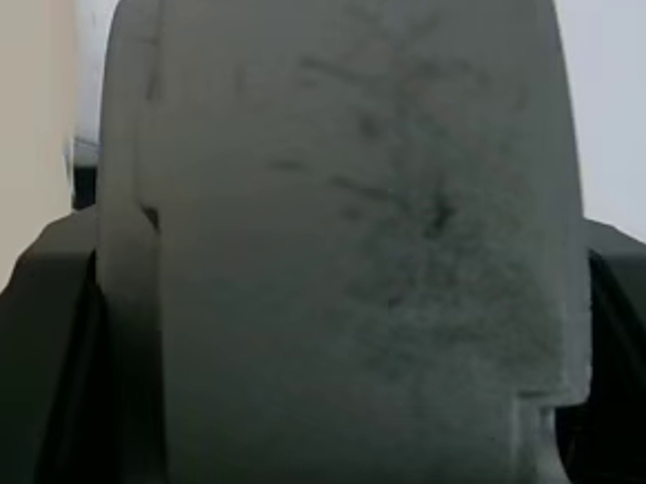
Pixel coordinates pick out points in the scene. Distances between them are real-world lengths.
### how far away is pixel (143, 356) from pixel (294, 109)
2.4 cm

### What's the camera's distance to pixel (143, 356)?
7.2 cm

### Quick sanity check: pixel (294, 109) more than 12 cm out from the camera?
no

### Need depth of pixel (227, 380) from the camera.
6.1 cm

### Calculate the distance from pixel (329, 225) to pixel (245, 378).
1.2 cm

